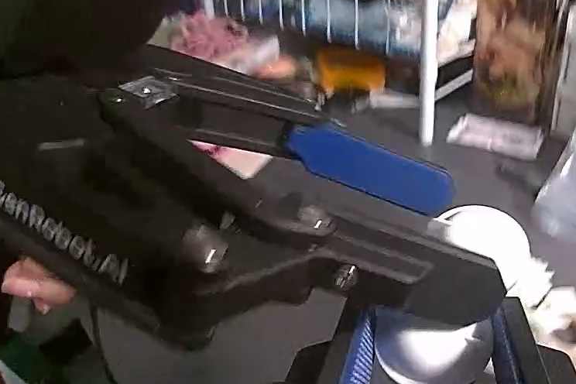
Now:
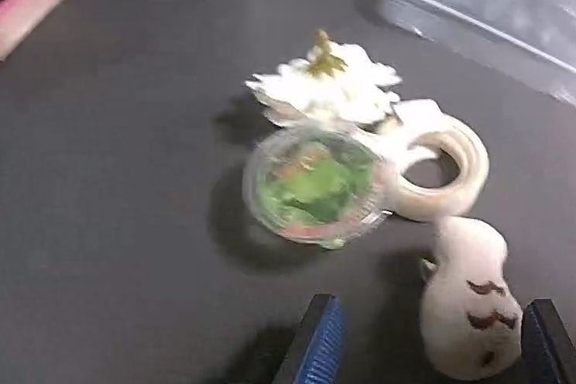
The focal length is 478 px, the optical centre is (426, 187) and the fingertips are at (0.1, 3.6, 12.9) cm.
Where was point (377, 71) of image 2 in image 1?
[537, 264]
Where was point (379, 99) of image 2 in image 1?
[539, 285]
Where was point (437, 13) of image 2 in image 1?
[573, 222]
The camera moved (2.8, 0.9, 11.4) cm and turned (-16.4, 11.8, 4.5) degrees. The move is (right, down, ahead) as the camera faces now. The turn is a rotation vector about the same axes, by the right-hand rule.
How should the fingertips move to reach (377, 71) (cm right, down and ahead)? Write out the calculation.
Same point in image 1: (537, 264)
Lens distortion: too large to triangulate
Depth ≈ 17.7 cm
Right of the camera = (x − centre x) × depth / focal length = (377 − 426) × 17.7 / 478 = -1.8 cm
Down from the camera = (y − centre y) × depth / focal length = (71 − 187) × 17.7 / 478 = -4.3 cm
Offset = (right, down, depth) − fingertips = (-1.8, -4.3, 17.7) − (0.1, 3.6, 12.9) = (-1.9, -7.9, 4.8) cm
Would the fingertips close on that exact spot? no
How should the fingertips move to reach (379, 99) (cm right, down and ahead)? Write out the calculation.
Same point in image 1: (539, 285)
Lens distortion: too large to triangulate
Depth ≈ 16.8 cm
Right of the camera = (x − centre x) × depth / focal length = (379 − 426) × 16.8 / 478 = -1.7 cm
Down from the camera = (y − centre y) × depth / focal length = (99 − 187) × 16.8 / 478 = -3.1 cm
Offset = (right, down, depth) − fingertips = (-1.7, -3.1, 16.8) − (0.1, 3.6, 12.9) = (-1.8, -6.7, 3.9) cm
Would the fingertips close on that exact spot? no
